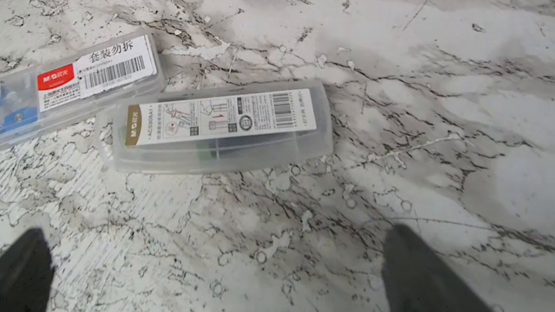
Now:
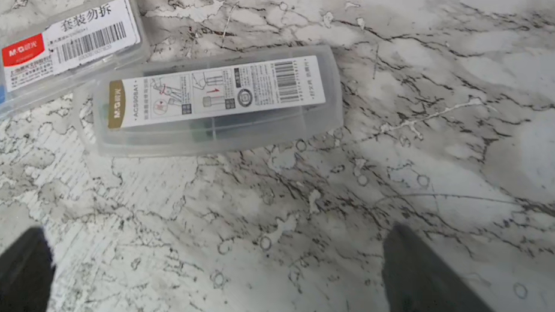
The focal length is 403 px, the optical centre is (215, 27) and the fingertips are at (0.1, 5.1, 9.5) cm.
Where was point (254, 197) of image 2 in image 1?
[252, 215]
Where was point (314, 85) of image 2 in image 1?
[306, 113]
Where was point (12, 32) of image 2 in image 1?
[46, 63]
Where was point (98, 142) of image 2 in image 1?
[115, 159]
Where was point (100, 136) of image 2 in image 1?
[117, 153]
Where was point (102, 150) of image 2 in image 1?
[119, 166]
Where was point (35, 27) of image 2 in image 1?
[66, 60]
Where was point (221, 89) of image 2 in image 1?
[225, 115]
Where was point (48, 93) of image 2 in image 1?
[74, 115]
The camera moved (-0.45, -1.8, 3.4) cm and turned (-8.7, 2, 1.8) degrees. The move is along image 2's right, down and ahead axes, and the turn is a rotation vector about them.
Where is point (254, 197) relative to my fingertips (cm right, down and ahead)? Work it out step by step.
Match in image 1: (252, 215)
Lens distortion: small
With the camera's turn undone = (252, 215) rotated by (8.7, -2, -1.8) degrees = (241, 144)
Disparity in y = 144 − 197 = -53 px
Pixels from centre = 144 − 27 = 117 px
Depth = (focal length × move down − pixels from centre × move ahead) / disparity = (403 × (-1.8) − 117 × 3.4) / (-53) = (-725.4 − 397.8) / (-53) = -1123.2 / (-53) = 21.2 cm
Right of the camera ≈ 2.1 cm
Down from the camera ≈ 8.4 cm
Offset = (right, down, depth) − fingertips = (2.1, 8.4, 21.2) − (0.1, 5.1, 9.5) = (2.0, 3.3, 11.7) cm
Would the fingertips close on that exact spot? no
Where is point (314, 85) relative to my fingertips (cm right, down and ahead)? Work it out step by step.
Match in image 1: (306, 113)
Lens distortion: small, but non-square pixels can throw off triangulation
Depth by eye ≈ 20.4 cm
Right of the camera ≈ 5.0 cm
Down from the camera ≈ 2.7 cm
Offset = (right, down, depth) − fingertips = (5.0, 2.7, 20.4) − (0.1, 5.1, 9.5) = (4.9, -2.4, 10.9) cm
Would the fingertips close on that exact spot? no
